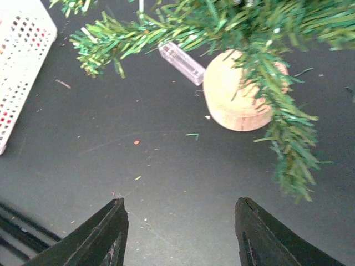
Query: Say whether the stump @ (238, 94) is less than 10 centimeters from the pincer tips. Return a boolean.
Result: false
